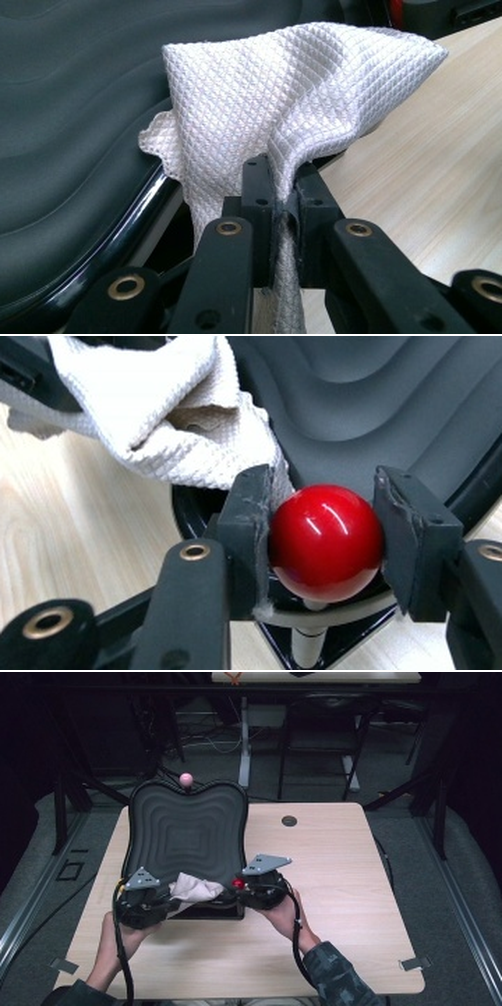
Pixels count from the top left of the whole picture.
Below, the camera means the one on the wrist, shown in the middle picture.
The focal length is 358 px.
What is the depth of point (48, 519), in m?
0.264
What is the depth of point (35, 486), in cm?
28.4
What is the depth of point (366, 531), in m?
0.085
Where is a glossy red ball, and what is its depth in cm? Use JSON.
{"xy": [325, 541], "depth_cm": 8.2}
